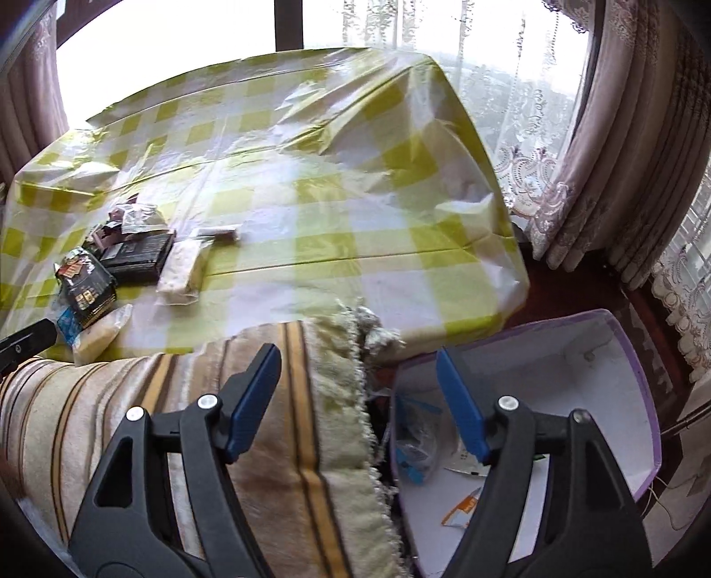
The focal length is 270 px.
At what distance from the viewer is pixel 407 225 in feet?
0.90

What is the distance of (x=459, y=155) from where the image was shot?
10.13 inches

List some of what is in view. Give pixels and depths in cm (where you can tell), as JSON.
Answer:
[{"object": "purple-rimmed white box", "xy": [622, 400]}, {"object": "dark floor", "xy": [573, 288], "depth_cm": 104.1}]

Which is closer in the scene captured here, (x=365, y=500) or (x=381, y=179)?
(x=365, y=500)

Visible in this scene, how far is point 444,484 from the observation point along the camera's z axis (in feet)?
0.73

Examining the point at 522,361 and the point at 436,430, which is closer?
the point at 436,430

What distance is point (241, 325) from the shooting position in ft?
0.65

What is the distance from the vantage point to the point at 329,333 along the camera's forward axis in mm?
164

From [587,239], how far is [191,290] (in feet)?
4.08

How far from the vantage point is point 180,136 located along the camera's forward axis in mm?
396

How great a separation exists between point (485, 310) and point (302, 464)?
181 millimetres

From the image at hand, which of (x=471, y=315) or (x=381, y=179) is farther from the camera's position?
(x=381, y=179)

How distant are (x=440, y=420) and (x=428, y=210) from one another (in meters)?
0.23

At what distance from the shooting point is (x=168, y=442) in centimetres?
5.5

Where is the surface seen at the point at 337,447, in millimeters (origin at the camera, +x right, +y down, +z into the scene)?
(-11, 83, 114)

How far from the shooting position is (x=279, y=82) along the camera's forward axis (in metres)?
0.44

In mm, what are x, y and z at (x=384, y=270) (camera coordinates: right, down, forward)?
(22, -6, 238)

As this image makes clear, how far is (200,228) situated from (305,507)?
270 mm
